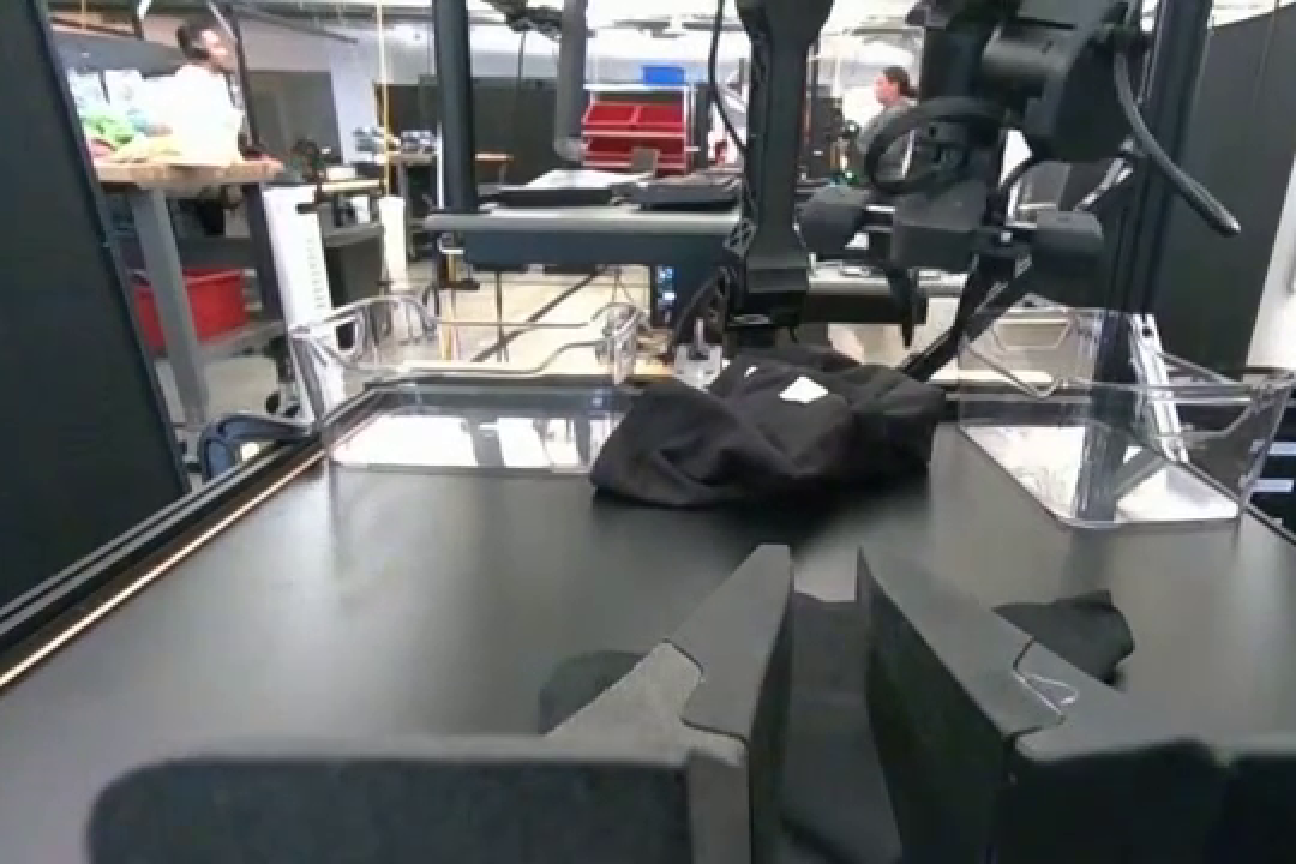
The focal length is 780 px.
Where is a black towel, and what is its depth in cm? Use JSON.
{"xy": [810, 423], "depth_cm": 57.6}
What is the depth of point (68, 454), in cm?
164.5
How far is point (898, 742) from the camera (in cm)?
8.4
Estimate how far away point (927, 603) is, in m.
0.084
